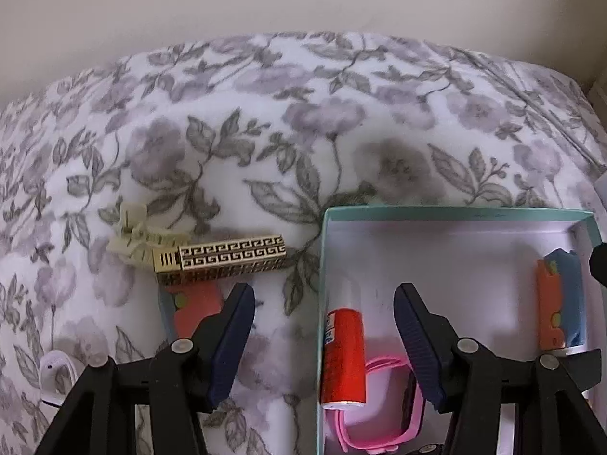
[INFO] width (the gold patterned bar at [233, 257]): 2 cm
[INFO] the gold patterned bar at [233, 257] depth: 16 cm
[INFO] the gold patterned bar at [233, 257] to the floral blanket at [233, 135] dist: 12 cm
